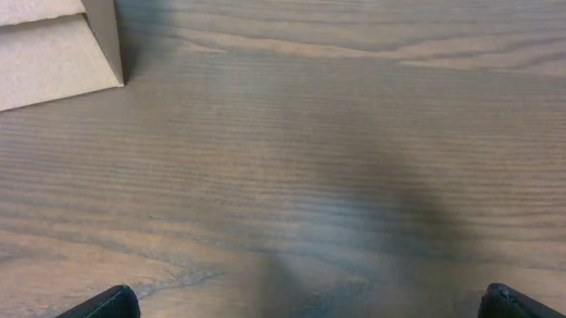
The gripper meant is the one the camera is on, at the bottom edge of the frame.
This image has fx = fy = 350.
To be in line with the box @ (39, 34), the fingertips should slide 163 millimetres left.
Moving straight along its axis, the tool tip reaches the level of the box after 158 millimetres.
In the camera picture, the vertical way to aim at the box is up.
